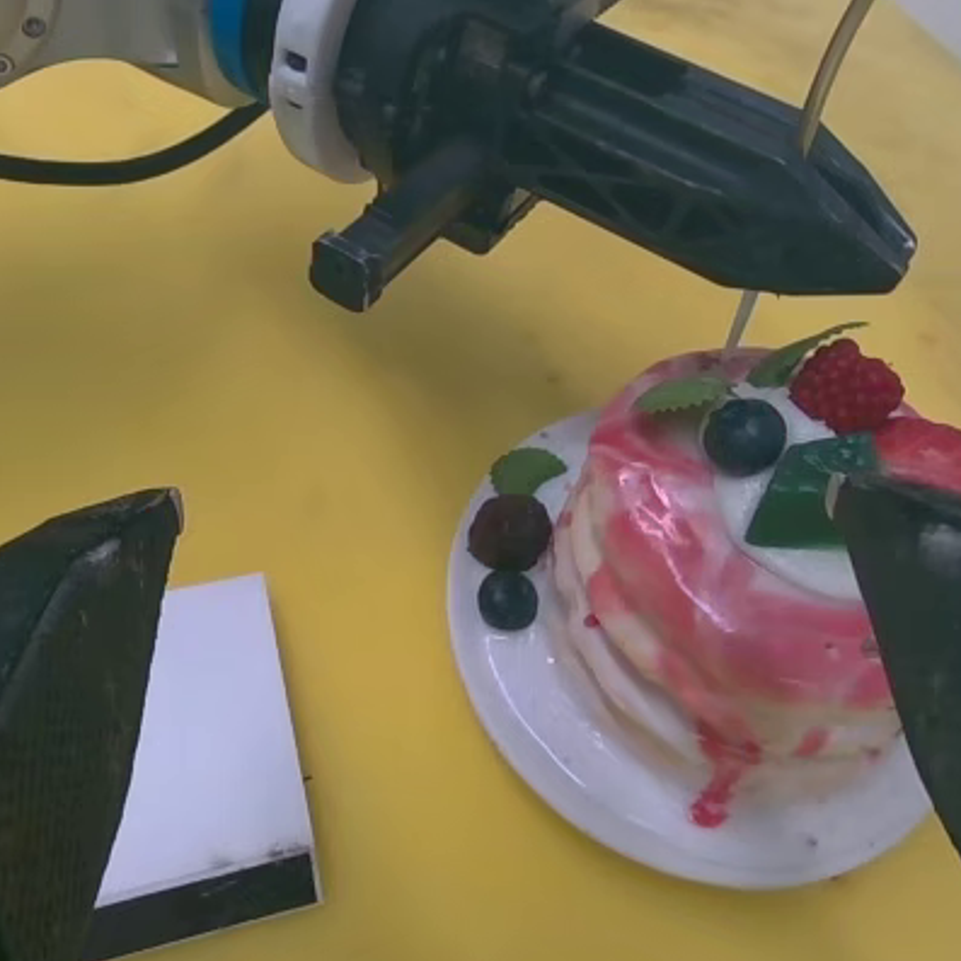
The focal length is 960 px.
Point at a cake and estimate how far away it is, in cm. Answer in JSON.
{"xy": [724, 645], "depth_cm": 17.3}
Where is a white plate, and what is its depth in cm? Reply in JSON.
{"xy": [545, 720], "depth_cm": 21.1}
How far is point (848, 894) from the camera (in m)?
0.207
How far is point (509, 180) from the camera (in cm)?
19.2
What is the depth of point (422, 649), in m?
0.231
